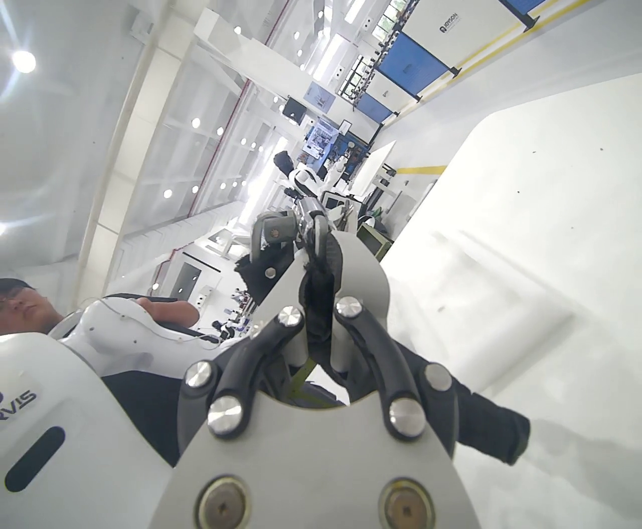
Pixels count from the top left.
Can you tell how far the surface at (71, 265) is from the camera? -> About 4.01 m.
Tell me the distance from the viewpoint to the surface at (375, 167). -> About 2.39 m.
Say the depth of the surface at (504, 393). -> About 0.24 m.
What's the depth of the surface at (68, 107) in this frame? -> About 2.86 m.
Is distance camera to the surface at (253, 166) smaller than 4 m? Write 1 for yes and 0 for no. -> 0
Tell me how far into the scene the surface at (178, 254) sits, measured from the camera. -> About 5.93 m.
I need to know if the surface at (452, 168) is closer than 0.7 m to the camera. Write 1 for yes and 0 for no. -> 1
